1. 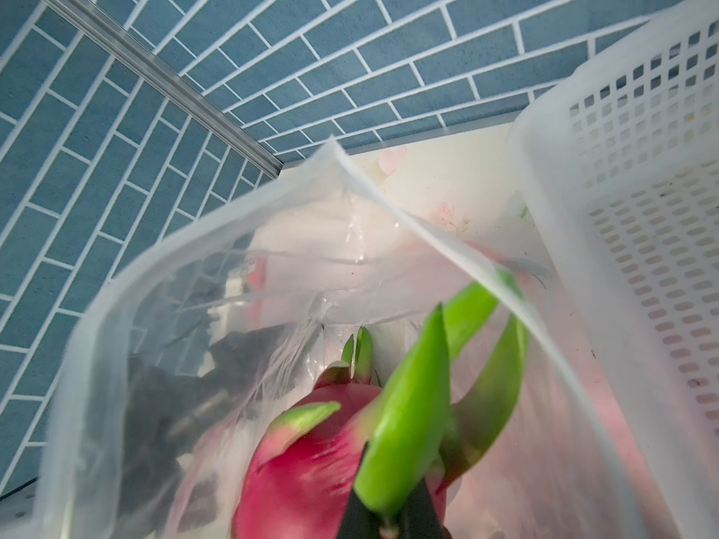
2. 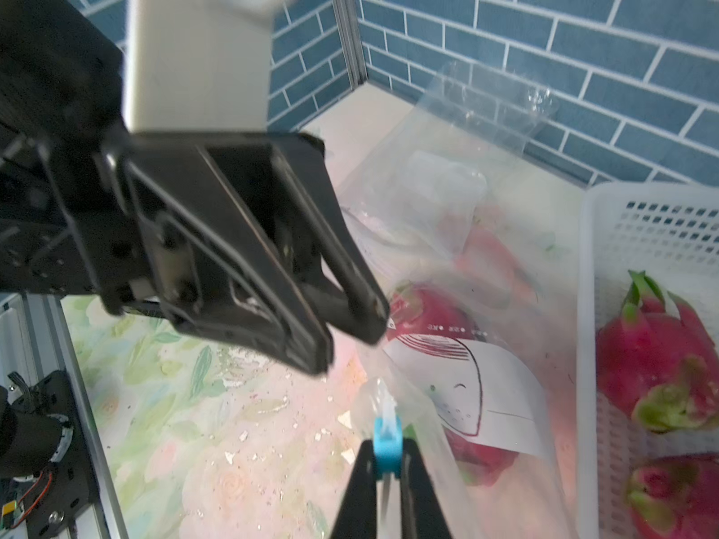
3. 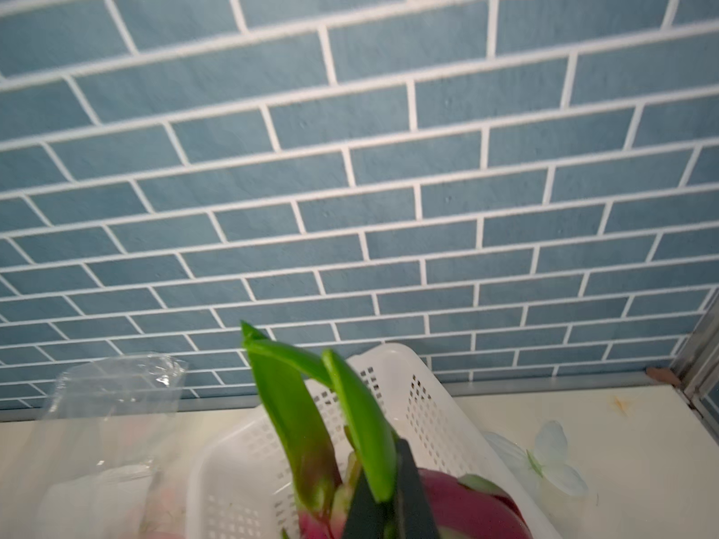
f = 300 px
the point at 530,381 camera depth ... 0.434 m
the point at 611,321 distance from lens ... 0.352 m
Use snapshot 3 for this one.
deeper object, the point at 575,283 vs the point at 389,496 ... The point at 575,283
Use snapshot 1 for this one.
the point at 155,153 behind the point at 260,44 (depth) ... 0.137 m
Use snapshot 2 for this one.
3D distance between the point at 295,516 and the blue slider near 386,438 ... 0.310 m
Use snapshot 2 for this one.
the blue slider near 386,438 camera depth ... 0.087 m
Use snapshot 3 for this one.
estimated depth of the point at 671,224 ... 0.273 m
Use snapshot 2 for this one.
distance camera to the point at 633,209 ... 0.313 m
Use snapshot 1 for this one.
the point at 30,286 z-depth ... 0.477 m
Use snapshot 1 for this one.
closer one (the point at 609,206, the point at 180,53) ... The point at 609,206
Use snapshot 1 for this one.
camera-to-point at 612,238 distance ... 0.255 m
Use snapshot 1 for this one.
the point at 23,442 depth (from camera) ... 0.479 m
